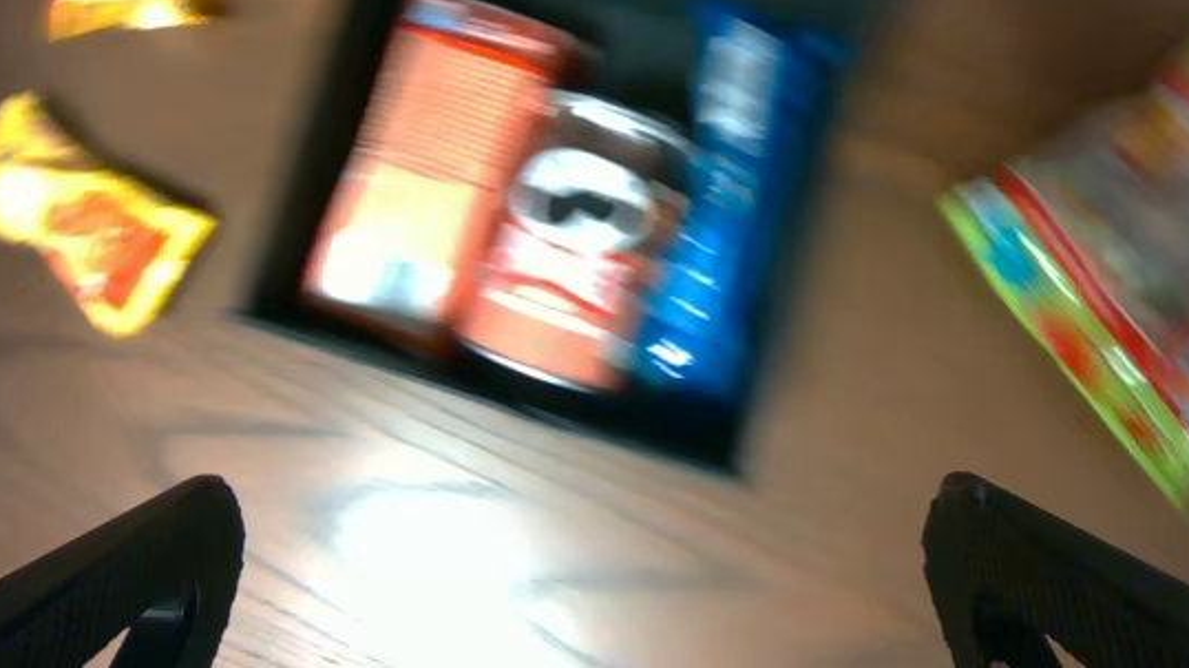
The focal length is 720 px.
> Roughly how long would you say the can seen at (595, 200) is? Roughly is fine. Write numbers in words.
Four inches.
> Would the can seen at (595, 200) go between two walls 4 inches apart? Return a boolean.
True
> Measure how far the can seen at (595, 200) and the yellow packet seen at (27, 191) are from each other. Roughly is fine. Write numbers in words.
Eleven inches.
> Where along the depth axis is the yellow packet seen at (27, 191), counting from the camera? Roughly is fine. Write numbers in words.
Thirteen inches.
